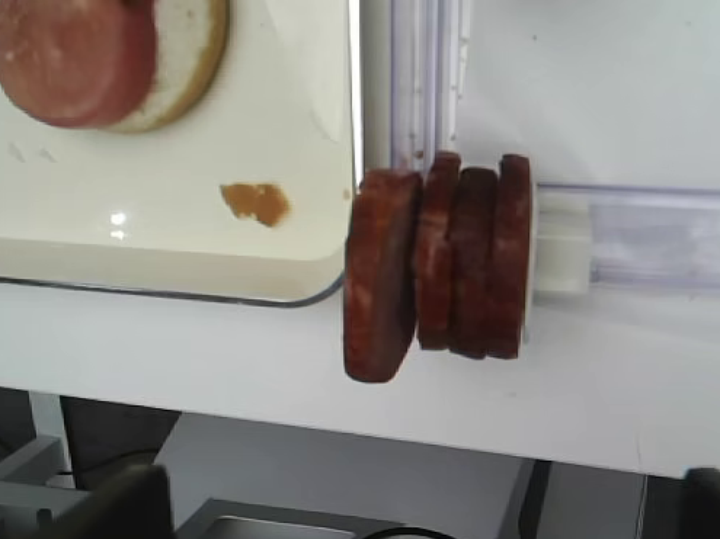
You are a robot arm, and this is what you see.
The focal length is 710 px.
Prompt: How wide does the hand have to open to take the orange-brown crumb?
Response: approx. 13 millimetres

Prompt: Looking at this picture, how long is the orange-brown crumb?
Response: approx. 24 millimetres

